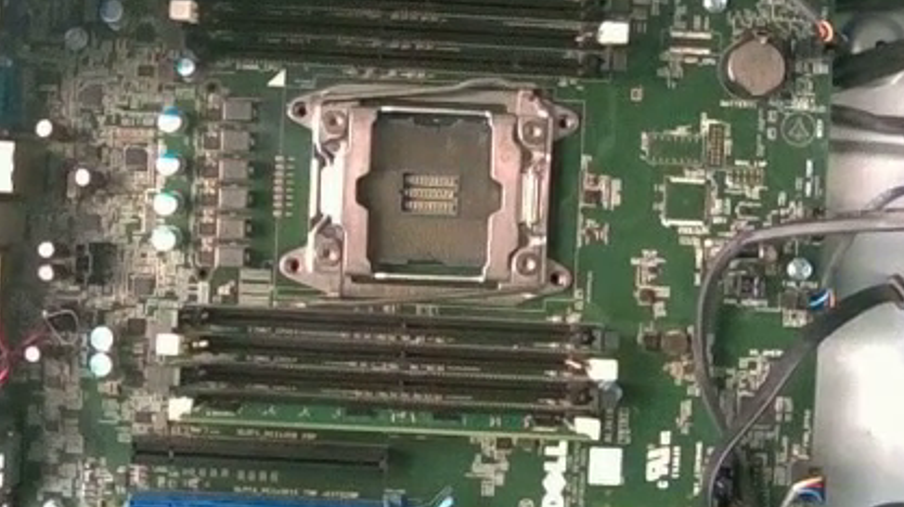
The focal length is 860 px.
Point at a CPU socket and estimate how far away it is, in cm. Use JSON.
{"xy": [430, 178], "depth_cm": 30.5}
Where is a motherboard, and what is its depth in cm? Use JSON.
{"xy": [378, 211], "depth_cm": 30.5}
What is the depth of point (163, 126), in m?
0.304
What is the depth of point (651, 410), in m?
0.308
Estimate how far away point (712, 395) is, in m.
0.299
